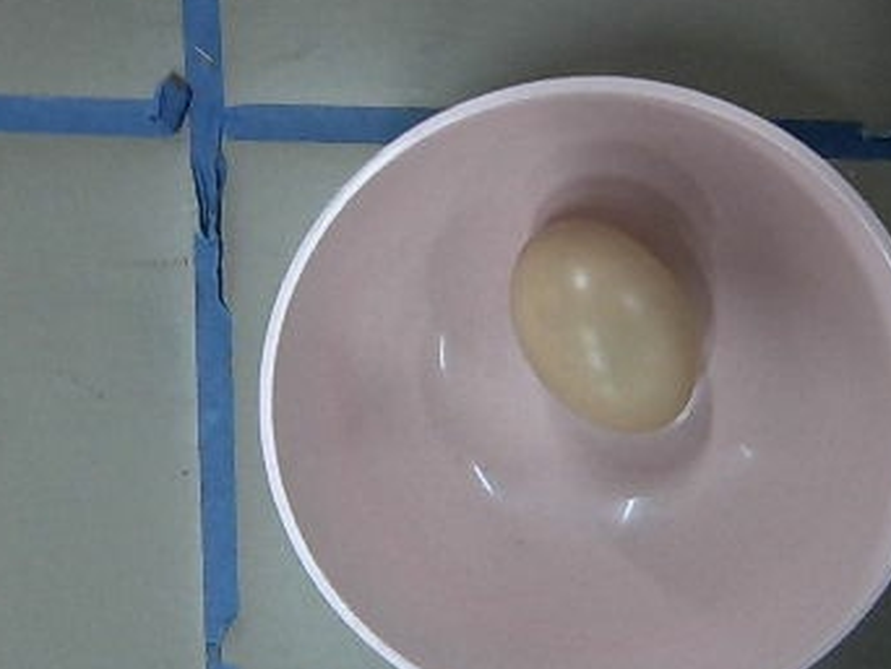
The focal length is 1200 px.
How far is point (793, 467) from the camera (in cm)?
30.8
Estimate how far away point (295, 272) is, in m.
0.257
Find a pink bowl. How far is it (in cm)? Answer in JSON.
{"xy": [571, 573], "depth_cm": 31.4}
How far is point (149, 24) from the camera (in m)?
0.314
